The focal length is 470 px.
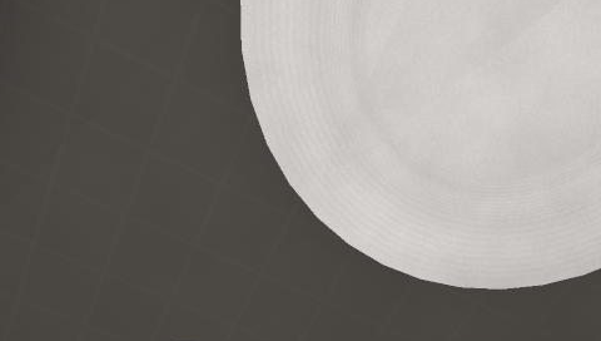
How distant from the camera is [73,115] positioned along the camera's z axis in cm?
15.9

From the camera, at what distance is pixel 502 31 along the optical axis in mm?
138

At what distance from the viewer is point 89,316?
0.182 meters

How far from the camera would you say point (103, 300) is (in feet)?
0.589

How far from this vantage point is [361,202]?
0.482 feet

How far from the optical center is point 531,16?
13.6cm

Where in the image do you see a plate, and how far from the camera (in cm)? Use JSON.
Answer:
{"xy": [526, 74], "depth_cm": 14.1}

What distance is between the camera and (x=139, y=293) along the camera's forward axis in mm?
178
